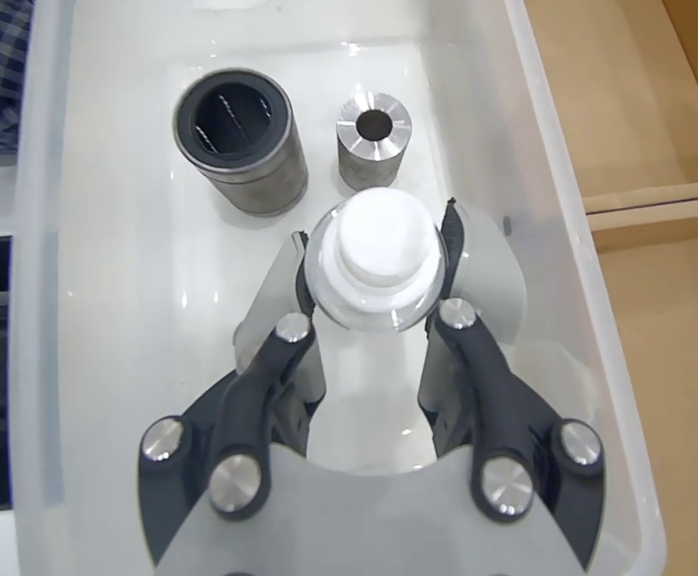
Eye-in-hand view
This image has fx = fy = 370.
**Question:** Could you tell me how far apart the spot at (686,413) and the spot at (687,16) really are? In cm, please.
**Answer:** Around 29.0 centimeters, point to point.

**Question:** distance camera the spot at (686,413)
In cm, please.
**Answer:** The camera is 20.7 centimeters from the spot at (686,413).

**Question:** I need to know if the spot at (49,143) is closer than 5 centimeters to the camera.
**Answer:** nope

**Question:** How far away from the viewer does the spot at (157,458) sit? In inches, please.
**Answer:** 2.9 inches.

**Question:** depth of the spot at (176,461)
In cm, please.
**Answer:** Somewhere near 7.3 centimeters.

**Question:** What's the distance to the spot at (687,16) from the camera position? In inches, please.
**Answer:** Approximately 8.4 inches.

